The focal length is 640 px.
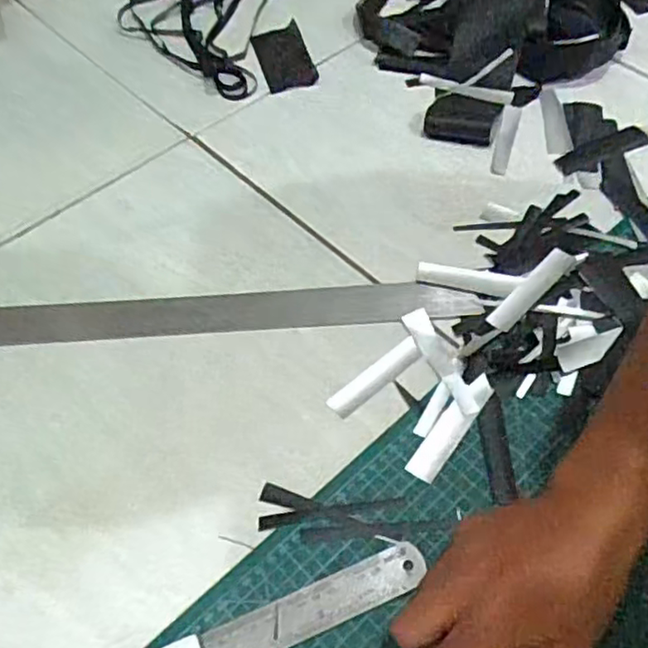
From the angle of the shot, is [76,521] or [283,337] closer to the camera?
[76,521]

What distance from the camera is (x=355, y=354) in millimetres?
499

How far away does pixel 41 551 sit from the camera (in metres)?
0.426

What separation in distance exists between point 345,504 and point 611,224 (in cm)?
33.9

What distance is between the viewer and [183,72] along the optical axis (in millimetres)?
710

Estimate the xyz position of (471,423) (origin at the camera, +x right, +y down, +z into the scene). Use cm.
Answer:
(10.5, 7.1, 45.2)

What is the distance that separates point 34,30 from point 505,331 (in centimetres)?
64.2

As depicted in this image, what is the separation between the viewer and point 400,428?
0.456 m

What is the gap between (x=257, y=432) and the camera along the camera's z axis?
1.536 ft

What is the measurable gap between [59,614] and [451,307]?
0.348 metres

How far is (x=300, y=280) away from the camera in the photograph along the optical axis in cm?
54.3

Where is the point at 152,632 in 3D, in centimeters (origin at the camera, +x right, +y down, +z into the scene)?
(-10.4, 18.8, 39.1)

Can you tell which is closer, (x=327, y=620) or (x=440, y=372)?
(x=327, y=620)

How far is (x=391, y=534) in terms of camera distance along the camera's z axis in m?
0.410

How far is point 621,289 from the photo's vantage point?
0.509 metres

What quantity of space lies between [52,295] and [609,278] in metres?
0.458

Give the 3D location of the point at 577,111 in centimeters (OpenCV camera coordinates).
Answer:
(25.7, -21.5, 64.9)

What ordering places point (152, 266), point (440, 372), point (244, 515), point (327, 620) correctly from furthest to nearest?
point (152, 266)
point (440, 372)
point (244, 515)
point (327, 620)

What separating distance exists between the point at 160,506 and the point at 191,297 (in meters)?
0.178

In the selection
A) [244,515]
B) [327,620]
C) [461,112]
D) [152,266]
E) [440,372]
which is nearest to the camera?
[327,620]

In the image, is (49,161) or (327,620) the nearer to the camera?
(327,620)

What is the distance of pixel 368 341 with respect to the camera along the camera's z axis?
19.89 inches

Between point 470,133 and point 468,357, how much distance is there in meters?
0.259
